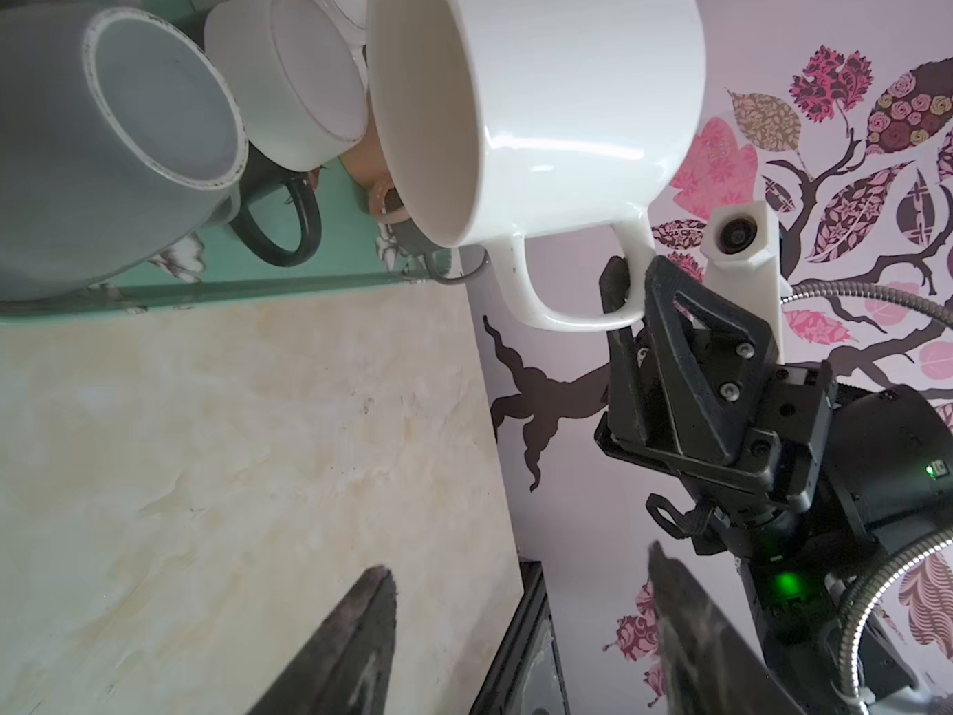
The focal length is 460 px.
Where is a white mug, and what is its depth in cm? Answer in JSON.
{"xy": [537, 43], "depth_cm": 12.5}
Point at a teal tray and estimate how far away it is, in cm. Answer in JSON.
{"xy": [212, 272], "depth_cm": 26.2}
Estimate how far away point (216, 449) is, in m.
0.249
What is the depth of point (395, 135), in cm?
17.2
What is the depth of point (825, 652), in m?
0.236
